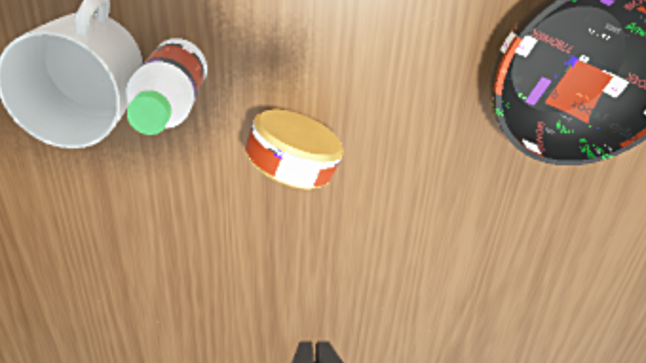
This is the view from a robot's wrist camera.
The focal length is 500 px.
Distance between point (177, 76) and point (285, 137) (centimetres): 10.2
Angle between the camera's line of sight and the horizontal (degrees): 59
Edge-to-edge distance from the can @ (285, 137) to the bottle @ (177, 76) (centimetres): 5.3
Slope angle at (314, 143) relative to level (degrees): 90
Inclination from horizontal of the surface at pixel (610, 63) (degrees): 1
